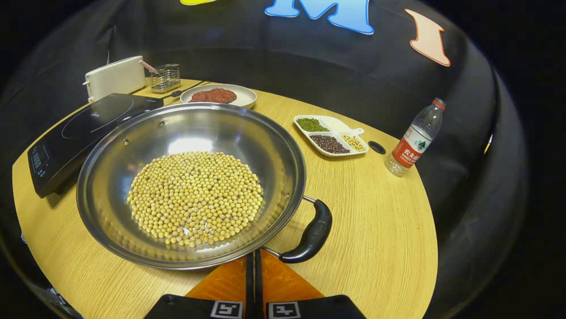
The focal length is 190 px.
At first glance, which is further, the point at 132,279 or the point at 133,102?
the point at 133,102

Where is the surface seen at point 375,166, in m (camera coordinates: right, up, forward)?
(0.216, -0.013, 0.383)

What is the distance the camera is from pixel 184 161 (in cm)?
24.0

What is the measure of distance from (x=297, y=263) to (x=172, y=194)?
184 mm

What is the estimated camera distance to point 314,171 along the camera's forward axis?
32.1 centimetres

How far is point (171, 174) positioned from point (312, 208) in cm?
20.9

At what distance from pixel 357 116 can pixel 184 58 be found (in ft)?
2.472

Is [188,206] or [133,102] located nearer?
[188,206]

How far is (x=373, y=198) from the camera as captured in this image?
0.974 feet

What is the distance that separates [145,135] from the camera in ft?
0.720

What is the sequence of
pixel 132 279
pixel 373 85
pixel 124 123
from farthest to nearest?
pixel 373 85, pixel 124 123, pixel 132 279

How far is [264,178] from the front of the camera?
9.35 inches

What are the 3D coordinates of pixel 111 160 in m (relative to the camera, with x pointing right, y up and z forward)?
(-0.234, 0.006, 0.167)

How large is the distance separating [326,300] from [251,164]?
21.9 centimetres

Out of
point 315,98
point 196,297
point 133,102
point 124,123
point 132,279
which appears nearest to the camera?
point 196,297

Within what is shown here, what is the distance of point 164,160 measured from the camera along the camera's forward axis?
0.231 metres

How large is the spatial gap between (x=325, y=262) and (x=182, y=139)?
29.0 centimetres

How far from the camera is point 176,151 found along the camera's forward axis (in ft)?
0.820

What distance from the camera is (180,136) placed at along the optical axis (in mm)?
257

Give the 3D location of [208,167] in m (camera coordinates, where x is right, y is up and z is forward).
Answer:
(-0.106, -0.012, 0.242)

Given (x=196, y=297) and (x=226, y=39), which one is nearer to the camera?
(x=196, y=297)

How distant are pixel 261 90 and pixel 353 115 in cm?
34.6

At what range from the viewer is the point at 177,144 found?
0.834ft
